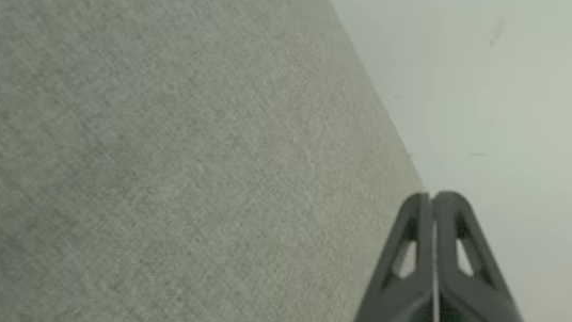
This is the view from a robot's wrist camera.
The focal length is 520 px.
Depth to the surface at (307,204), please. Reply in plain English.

24.7 centimetres, roughly.

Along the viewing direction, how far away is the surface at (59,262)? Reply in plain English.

15.0 centimetres from the camera.

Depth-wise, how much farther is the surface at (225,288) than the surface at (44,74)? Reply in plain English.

Close to 3.0 centimetres.

